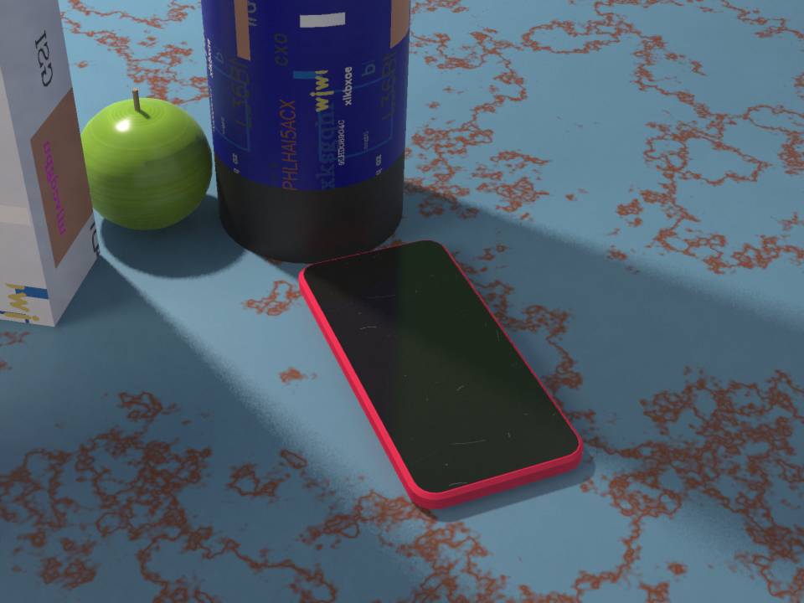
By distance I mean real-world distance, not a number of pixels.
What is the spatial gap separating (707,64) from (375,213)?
268 millimetres

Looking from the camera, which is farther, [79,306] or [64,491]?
[79,306]

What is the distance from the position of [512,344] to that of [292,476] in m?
0.109

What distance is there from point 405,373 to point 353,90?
11.8cm

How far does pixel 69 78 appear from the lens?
47.2 cm

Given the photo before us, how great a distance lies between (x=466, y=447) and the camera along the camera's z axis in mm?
434

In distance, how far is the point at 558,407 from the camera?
1.484 ft

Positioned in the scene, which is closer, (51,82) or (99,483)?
(99,483)

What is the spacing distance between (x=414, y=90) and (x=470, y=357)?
0.230 metres

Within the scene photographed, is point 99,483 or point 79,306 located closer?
point 99,483

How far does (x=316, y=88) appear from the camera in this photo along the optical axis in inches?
18.62

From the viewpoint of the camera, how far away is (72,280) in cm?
50.2

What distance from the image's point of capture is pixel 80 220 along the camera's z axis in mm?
503

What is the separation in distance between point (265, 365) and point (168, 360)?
40 millimetres

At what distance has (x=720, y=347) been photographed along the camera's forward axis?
494 mm

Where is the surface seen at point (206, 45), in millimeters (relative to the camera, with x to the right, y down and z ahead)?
(-82, -107, 493)

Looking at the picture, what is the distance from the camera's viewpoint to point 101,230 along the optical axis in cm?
54.4

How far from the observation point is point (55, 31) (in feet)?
1.488

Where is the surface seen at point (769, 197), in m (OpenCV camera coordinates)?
(0.182, -0.052, 0.582)

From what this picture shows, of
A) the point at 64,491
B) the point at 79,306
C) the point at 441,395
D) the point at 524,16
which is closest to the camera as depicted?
the point at 64,491

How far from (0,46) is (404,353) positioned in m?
0.190

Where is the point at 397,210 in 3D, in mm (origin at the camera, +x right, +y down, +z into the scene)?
(-2, -42, 546)

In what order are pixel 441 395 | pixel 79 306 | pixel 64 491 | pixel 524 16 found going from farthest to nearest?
pixel 524 16 > pixel 79 306 > pixel 441 395 > pixel 64 491
